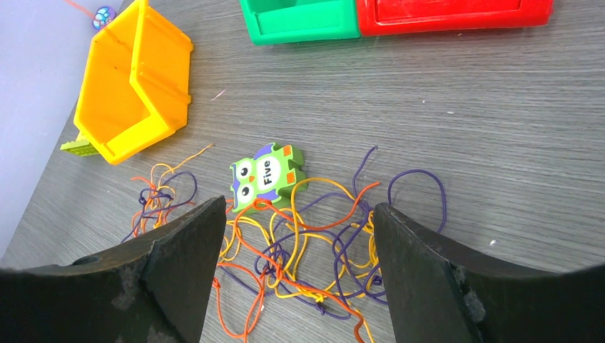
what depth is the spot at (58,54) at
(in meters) 0.623 meters
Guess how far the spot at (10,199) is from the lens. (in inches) 23.8 inches
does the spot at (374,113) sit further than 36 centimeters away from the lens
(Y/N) N
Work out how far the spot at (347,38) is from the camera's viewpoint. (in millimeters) 258 millimeters
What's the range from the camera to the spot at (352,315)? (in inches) 8.2 inches
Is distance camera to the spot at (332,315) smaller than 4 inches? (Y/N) N
